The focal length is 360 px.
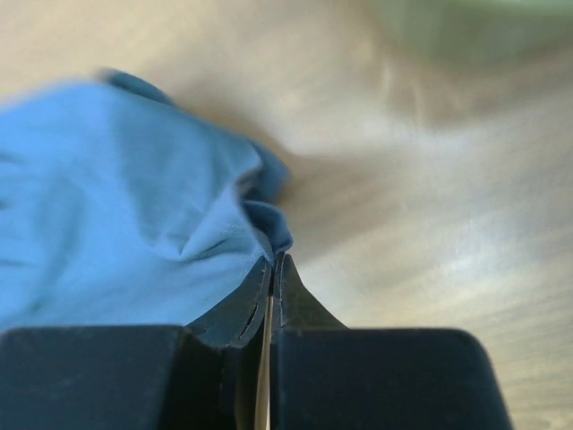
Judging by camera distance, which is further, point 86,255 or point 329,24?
point 86,255

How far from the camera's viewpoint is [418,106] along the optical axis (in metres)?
0.236

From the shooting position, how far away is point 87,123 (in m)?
0.270

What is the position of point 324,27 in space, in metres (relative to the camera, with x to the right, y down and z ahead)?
(0.025, -0.132, 0.245)

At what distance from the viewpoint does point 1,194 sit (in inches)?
12.16

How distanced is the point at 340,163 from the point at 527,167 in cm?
12.0

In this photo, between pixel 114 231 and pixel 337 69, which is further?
pixel 114 231

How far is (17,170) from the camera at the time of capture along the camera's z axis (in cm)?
30.3

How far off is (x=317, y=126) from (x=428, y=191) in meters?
0.090

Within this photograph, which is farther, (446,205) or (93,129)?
(93,129)

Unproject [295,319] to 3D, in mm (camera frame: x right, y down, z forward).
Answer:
(2, 23, 81)

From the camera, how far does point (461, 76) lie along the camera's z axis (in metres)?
0.227

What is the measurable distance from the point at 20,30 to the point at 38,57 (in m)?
0.029

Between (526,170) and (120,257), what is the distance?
301 mm

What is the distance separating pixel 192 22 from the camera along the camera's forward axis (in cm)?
26.9

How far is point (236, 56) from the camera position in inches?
10.39

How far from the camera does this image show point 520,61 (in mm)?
218
